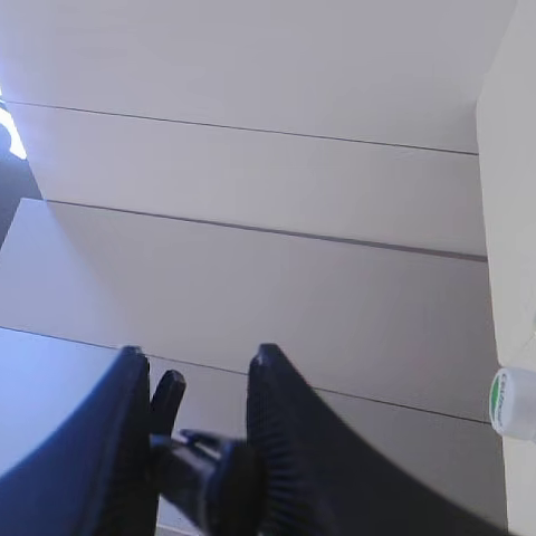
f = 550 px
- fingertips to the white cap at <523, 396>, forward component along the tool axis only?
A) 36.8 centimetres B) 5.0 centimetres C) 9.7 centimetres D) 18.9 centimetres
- C
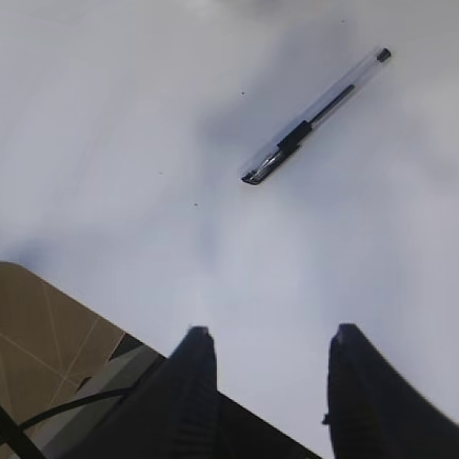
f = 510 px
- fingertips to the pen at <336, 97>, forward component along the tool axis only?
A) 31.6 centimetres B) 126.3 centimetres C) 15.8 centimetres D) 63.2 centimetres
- A
